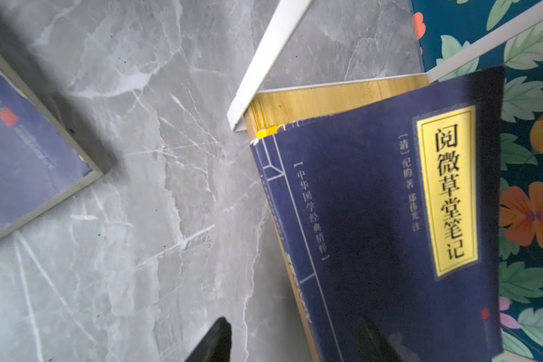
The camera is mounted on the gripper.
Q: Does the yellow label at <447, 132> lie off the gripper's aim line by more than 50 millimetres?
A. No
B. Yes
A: B.
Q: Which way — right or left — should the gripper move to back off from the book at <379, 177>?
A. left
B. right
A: A.
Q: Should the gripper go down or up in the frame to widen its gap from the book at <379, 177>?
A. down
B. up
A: A.
